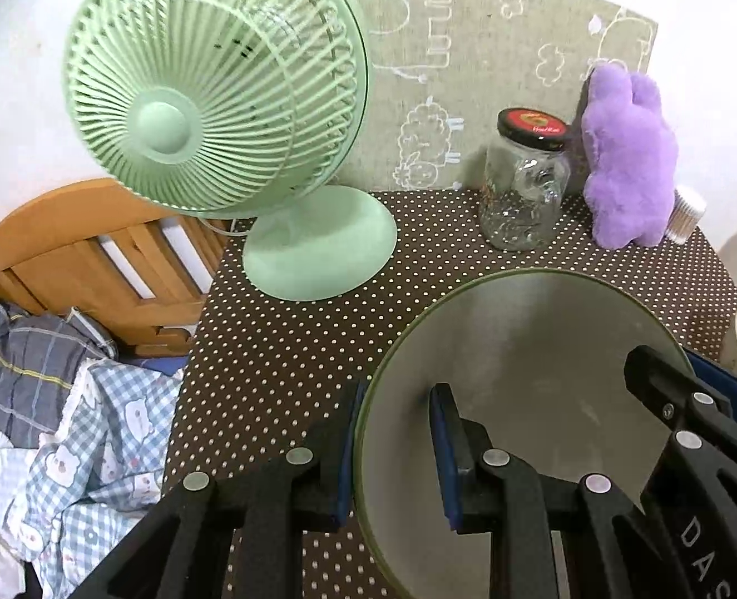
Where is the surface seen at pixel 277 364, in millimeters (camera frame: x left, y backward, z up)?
(81, -290, -56)

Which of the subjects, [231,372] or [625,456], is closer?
[625,456]

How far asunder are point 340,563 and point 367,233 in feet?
0.99

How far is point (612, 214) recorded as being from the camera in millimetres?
303

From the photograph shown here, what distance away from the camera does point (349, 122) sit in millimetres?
176

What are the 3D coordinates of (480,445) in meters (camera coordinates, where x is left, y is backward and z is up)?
(-0.029, -0.082, -0.039)

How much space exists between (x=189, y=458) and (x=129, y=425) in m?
0.47

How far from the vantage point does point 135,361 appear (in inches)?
27.23

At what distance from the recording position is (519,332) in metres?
0.12

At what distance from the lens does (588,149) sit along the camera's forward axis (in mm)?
305

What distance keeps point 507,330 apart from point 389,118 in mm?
325

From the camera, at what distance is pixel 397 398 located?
0.10 meters

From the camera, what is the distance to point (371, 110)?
1.137 ft

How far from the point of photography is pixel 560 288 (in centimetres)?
11.0

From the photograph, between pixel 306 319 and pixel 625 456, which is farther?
pixel 306 319

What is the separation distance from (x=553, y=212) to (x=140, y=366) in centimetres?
80.6

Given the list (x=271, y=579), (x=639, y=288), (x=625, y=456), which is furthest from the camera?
(x=639, y=288)

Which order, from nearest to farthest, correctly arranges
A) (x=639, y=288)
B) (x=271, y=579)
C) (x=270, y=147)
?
(x=271, y=579) → (x=270, y=147) → (x=639, y=288)

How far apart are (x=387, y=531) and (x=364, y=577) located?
16.6 centimetres

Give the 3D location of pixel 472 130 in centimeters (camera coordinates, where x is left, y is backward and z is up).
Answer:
(-12.1, -36.0, 20.3)

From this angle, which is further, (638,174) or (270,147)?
(638,174)

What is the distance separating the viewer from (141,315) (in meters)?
0.62

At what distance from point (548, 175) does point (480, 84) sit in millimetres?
147
